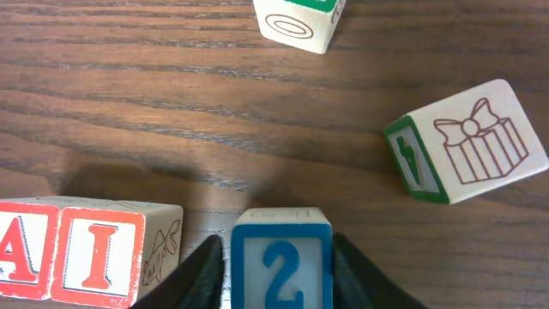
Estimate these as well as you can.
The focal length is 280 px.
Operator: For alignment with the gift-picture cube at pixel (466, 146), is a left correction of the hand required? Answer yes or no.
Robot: No
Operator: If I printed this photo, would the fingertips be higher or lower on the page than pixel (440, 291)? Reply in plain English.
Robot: In the photo, the fingertips appear higher than pixel (440, 291).
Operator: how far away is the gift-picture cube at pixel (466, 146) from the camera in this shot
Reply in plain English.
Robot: About 8cm.
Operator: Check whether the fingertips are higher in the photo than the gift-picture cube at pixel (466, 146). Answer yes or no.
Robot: No.
